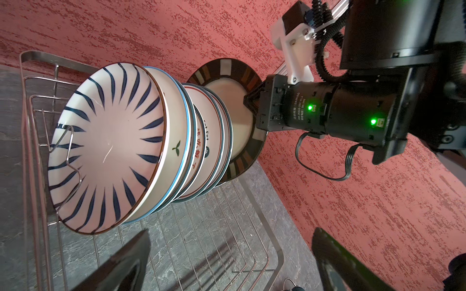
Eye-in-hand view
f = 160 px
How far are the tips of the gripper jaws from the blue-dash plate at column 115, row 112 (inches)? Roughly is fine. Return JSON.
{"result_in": 9}
